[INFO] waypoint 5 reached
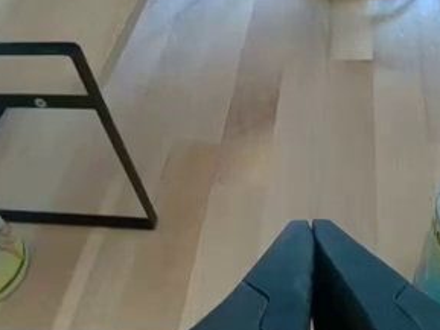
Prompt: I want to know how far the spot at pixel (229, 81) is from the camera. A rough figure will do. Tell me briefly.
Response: Roughly 52 centimetres.

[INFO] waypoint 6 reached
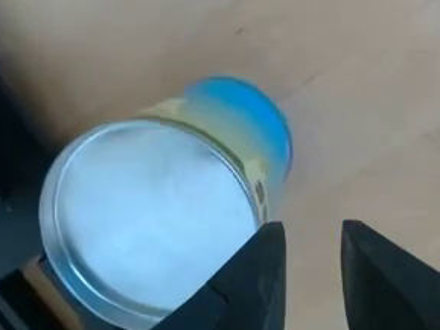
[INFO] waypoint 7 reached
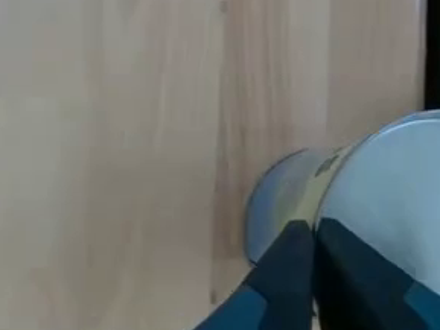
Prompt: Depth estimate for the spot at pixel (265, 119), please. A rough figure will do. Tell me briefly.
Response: I'd estimate 19 centimetres.

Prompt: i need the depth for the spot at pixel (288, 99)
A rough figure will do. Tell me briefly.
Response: Somewhere near 19 centimetres.

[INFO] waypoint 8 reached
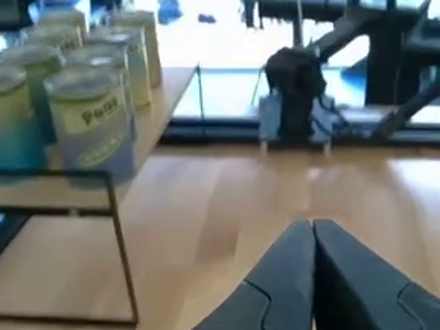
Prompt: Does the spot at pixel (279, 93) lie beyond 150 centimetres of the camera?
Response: No

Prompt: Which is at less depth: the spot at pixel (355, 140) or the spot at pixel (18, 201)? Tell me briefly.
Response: Looks like the spot at pixel (18, 201).

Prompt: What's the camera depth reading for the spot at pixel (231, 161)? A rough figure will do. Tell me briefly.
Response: It's 81 centimetres away.

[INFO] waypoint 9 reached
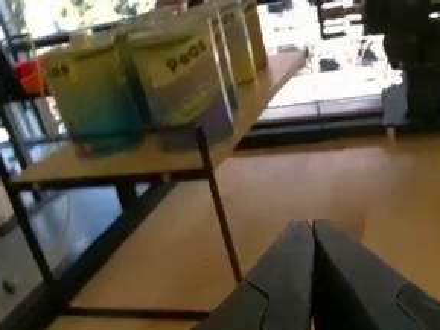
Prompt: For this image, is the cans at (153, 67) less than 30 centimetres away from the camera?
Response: No

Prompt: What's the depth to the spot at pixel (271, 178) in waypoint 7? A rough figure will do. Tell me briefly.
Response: It's about 18 centimetres away.

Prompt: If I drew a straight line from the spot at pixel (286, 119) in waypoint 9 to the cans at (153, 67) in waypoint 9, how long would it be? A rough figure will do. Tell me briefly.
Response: Around 49 centimetres, point to point.

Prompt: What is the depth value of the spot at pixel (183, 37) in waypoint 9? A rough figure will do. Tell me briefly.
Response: Roughly 37 centimetres.

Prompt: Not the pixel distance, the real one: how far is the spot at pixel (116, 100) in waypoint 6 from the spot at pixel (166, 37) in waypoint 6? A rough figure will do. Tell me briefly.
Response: About 4 centimetres.

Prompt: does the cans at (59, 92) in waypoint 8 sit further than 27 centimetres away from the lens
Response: Yes

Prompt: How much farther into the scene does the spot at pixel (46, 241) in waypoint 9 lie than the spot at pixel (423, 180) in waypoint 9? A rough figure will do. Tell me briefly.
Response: 211 centimetres behind.

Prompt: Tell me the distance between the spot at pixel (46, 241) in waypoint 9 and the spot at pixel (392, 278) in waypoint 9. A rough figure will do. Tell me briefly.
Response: My estimate is 280 centimetres.

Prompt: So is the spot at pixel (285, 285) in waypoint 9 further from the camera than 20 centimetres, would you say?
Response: No

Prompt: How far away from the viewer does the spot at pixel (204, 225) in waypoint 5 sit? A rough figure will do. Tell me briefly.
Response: 41 centimetres from the camera.

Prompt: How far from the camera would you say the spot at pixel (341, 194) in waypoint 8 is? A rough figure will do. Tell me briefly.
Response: The depth is 71 centimetres.

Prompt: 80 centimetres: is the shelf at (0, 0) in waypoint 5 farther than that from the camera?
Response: No

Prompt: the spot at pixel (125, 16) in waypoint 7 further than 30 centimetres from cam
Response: No

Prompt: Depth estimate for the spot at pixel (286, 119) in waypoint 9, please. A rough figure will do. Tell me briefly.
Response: Close to 84 centimetres.

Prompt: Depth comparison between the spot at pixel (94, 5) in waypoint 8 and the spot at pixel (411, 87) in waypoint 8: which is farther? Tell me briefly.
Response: The more distant is the spot at pixel (94, 5) in waypoint 8.

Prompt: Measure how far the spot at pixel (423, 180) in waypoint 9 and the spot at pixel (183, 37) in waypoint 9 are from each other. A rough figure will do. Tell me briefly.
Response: Close to 36 centimetres.

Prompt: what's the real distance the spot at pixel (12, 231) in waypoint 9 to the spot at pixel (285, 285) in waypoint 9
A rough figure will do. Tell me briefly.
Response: Straight line: 308 centimetres.

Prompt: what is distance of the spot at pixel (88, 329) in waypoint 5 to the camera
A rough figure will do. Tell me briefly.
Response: 37 centimetres from the camera.

